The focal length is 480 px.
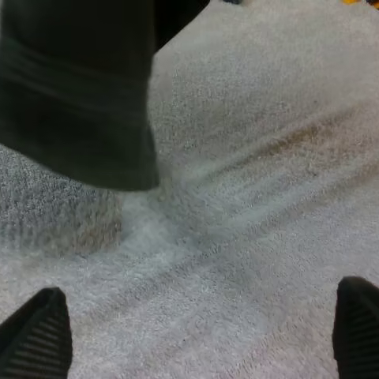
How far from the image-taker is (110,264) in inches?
14.42

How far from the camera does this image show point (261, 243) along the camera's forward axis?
0.401 metres

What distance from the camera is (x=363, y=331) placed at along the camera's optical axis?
0.090 meters

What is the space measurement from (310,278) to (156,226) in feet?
0.430

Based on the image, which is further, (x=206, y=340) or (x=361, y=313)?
(x=206, y=340)

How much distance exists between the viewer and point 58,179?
412 mm

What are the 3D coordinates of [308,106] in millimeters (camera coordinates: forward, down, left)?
(528, -90, -129)

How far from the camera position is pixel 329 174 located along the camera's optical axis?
0.465 metres

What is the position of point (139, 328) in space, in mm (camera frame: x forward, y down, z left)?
(338, 98, 35)

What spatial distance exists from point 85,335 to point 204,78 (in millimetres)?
315

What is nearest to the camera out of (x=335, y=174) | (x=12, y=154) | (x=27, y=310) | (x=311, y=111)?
(x=27, y=310)

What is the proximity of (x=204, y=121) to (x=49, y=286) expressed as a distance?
0.229m

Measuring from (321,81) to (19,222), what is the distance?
1.217 feet

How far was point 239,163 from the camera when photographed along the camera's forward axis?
1.497ft

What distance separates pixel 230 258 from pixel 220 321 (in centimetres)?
5.5

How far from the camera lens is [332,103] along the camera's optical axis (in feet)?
1.761

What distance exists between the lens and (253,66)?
0.560 metres

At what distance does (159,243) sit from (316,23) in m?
0.416

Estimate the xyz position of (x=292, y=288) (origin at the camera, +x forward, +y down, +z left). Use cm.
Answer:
(37.8, 7.8, -8.1)

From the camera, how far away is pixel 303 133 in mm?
498

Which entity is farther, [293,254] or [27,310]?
[293,254]

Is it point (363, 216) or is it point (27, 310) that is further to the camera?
point (363, 216)

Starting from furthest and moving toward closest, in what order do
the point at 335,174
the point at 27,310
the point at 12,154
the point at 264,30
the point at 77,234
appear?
the point at 264,30, the point at 335,174, the point at 12,154, the point at 77,234, the point at 27,310
